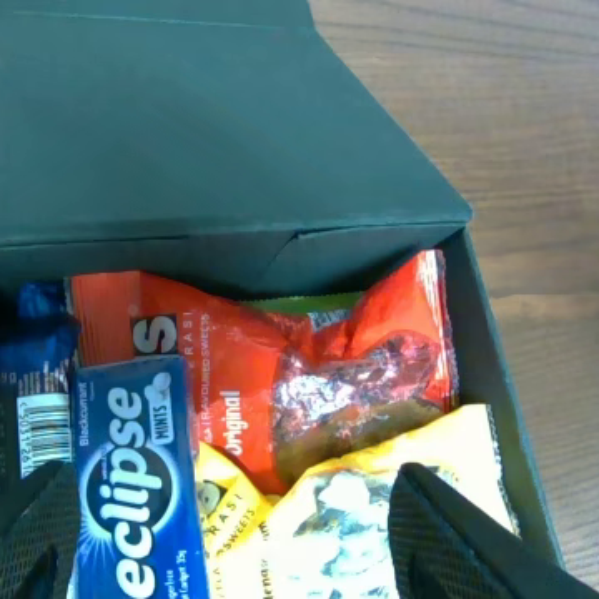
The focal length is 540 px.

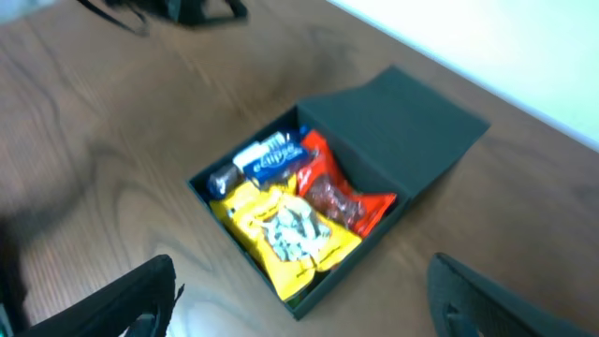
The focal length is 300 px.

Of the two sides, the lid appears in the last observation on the right.
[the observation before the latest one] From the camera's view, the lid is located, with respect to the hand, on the left.
